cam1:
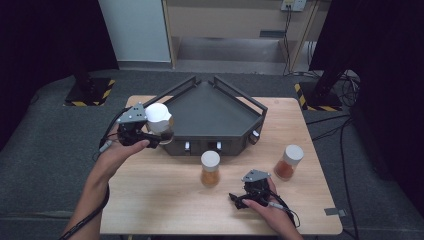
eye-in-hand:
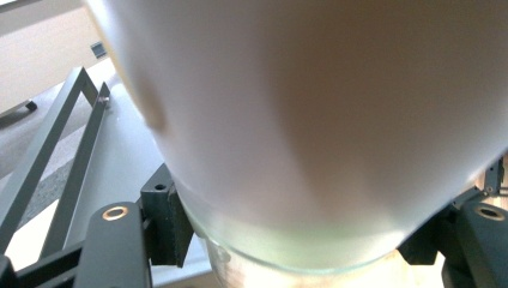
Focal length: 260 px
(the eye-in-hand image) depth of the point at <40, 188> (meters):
1.195
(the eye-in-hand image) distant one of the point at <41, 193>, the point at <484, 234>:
point at <41, 193>
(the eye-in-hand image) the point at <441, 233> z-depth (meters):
0.071
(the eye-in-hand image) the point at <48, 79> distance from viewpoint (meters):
1.251
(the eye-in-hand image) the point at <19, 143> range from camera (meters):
1.398
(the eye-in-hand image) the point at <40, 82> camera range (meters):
1.224
